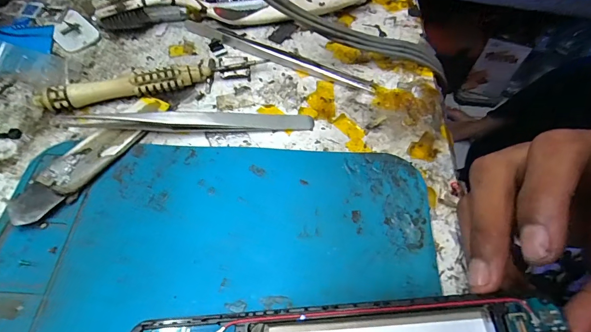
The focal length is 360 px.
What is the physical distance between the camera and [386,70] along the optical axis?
0.746ft

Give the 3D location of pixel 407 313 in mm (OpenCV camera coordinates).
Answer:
(41, 53, 128)

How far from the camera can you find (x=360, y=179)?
0.181 m

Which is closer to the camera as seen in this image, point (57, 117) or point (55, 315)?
point (55, 315)

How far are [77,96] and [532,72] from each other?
4.827 ft

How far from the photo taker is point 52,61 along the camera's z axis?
0.715ft

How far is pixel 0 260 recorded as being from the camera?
0.511ft

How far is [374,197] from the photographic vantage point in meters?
0.176

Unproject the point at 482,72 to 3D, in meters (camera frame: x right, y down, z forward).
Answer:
(0.655, -0.327, 1.256)

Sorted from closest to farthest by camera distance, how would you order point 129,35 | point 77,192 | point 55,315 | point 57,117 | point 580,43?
point 55,315 → point 77,192 → point 57,117 → point 129,35 → point 580,43

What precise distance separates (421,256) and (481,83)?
4.466ft

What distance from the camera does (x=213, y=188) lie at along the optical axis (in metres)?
0.178

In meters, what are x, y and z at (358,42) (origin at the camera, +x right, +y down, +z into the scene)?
(0.038, -0.075, 0.218)

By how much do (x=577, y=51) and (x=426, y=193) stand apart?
1.446 meters

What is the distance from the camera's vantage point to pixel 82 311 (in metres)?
0.146

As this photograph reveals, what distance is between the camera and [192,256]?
0.524 ft

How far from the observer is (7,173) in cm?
18.2

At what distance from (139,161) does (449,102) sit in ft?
4.473

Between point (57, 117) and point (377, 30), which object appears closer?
point (57, 117)

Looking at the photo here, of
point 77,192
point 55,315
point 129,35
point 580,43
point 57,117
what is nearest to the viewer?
point 55,315

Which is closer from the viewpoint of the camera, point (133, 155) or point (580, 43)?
point (133, 155)

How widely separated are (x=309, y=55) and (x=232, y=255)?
140 mm
